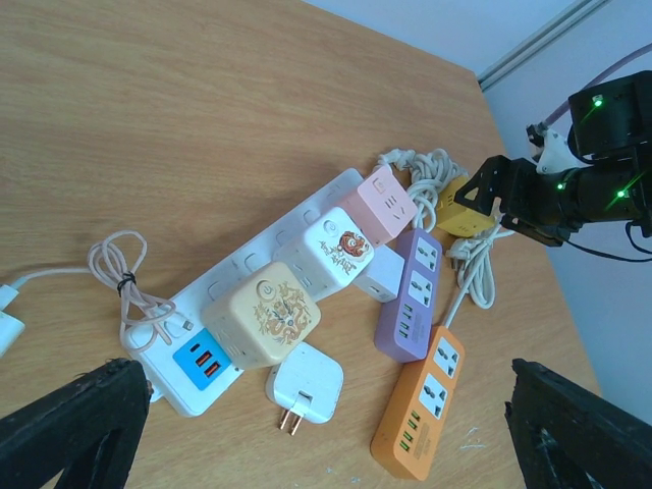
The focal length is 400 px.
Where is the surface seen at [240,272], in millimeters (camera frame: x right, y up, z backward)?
(-68, -26, -333)

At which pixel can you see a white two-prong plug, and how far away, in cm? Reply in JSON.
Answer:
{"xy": [304, 385], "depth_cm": 34.4}

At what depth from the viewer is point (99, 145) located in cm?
33.3

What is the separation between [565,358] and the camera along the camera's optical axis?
63.9 cm

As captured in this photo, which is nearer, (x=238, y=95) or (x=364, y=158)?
(x=238, y=95)

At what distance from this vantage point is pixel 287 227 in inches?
14.85

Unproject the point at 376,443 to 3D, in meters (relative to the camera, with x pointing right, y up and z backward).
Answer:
(0.051, -0.190, -0.373)

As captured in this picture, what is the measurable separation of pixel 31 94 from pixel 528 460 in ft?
1.307

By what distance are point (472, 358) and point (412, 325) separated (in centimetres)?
14.0

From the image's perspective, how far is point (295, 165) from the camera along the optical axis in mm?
454

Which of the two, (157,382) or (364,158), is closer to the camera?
(157,382)

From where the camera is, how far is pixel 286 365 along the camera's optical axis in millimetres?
342

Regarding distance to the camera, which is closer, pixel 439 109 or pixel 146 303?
pixel 146 303

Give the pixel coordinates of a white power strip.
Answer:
(307, 218)

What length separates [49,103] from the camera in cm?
32.2

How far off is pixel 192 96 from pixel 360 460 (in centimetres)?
39.1

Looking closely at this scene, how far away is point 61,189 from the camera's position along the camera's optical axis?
0.304 metres

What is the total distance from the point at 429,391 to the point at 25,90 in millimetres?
450

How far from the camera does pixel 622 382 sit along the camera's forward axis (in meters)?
0.690
